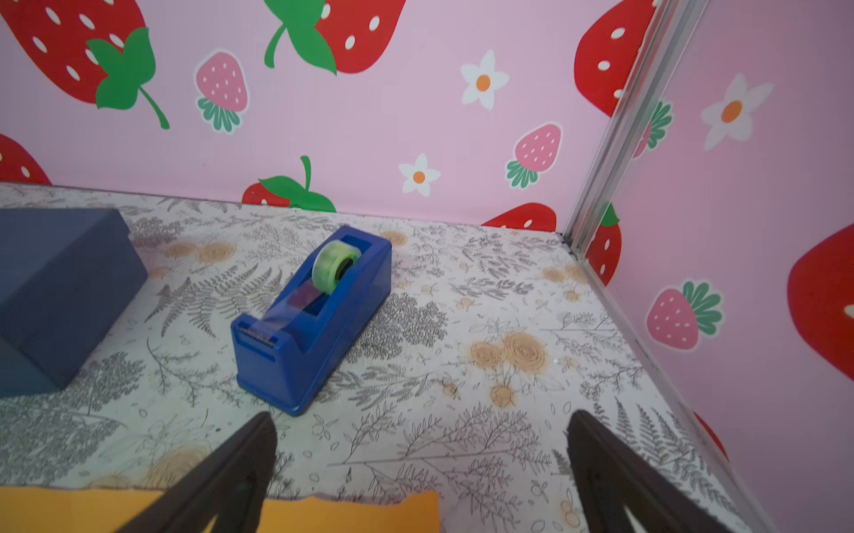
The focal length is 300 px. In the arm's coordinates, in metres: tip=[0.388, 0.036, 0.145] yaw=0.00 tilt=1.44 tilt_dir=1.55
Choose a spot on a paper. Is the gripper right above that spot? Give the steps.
Paper: pixel (117, 507)
Going straight down, the gripper lands: below the picture
Offset right in the picture ≈ -0.164 m
Offset up in the picture ≈ 0.021 m
Picture right, in the arm's axes = (cos(yaw), sin(yaw)) = (cos(0.00), sin(0.00)) = (1.000, 0.000)
Picture up, in the arm's axes = (-sin(yaw), cos(yaw)) = (0.000, 1.000)
Move = offset right × picture right + offset up × picture up = -0.164 × (1.000, 0.000) + 0.021 × (0.000, 1.000) = (-0.164, 0.021) m
Target = tip + move = (0.388, 0.036) + (-0.164, 0.021) = (0.224, 0.057) m
Distance to move = √((-0.164)² + 0.021²) = 0.165 m
Lined up (within 0.02 m)? 0.165 ≥ 0.02, so no
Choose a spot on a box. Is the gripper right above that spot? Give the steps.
Box: pixel (72, 269)
Going straight down, the gripper lands: below the picture
Offset right in the picture ≈ -0.261 m
Offset up in the picture ≈ 0.141 m
Picture right, in the arm's axes = (cos(yaw), sin(yaw)) = (cos(0.00), sin(0.00)) = (1.000, 0.000)
Picture up, in the arm's axes = (-sin(yaw), cos(yaw)) = (0.000, 1.000)
Move = offset right × picture right + offset up × picture up = -0.261 × (1.000, 0.000) + 0.141 × (0.000, 1.000) = (-0.261, 0.141) m
Target = tip + move = (0.388, 0.036) + (-0.261, 0.141) = (0.127, 0.177) m
Distance to move = √((-0.261)² + 0.141²) = 0.297 m
Lined up (within 0.02 m)? 0.297 ≥ 0.02, so no
